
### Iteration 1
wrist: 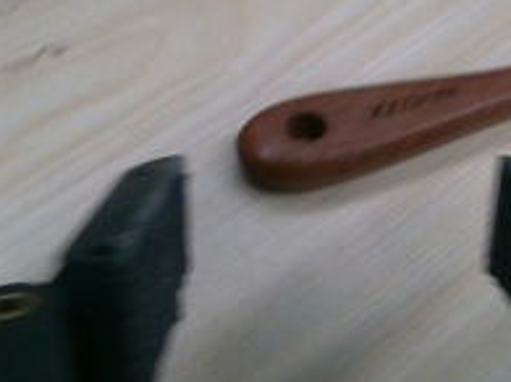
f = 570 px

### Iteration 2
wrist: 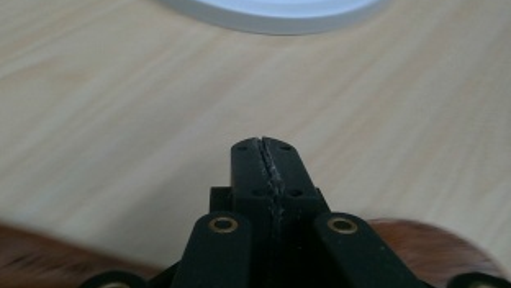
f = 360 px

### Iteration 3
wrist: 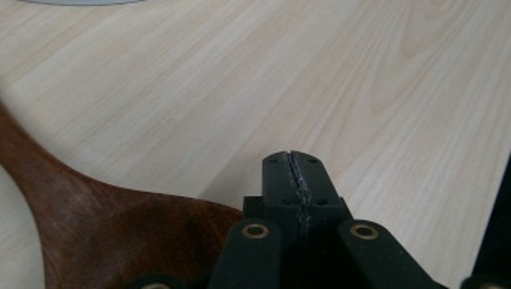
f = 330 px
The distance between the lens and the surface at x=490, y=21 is 20.0 cm.
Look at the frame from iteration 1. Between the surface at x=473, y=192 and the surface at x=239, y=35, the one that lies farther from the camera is the surface at x=239, y=35.
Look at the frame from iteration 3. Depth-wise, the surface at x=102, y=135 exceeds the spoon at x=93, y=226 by 3.5 cm.
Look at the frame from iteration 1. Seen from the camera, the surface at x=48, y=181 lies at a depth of 14.5 cm.
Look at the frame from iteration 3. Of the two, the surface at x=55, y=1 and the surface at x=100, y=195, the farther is the surface at x=55, y=1.
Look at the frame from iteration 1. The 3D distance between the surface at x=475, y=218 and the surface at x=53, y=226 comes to 10.3 cm.
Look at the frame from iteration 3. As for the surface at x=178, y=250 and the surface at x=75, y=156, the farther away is the surface at x=75, y=156.
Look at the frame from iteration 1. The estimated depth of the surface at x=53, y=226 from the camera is 13.9 cm.
